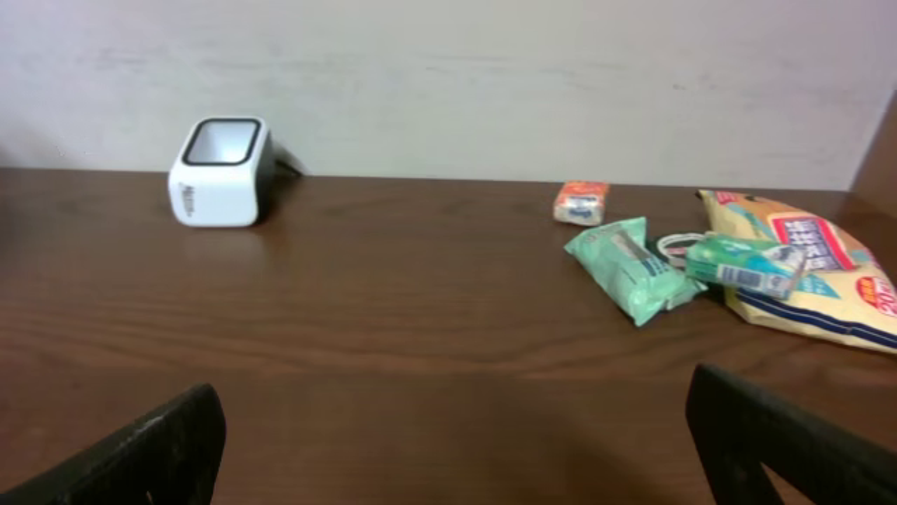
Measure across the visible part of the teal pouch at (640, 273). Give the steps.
True span ≈ 9.7 cm
Endpoints: (600, 228), (670, 308)
Span in pixels = √((670 - 600)² + (308 - 228)²) = 106 px
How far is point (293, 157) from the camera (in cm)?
60.4
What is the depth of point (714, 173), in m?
0.606
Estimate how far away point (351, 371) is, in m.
0.320
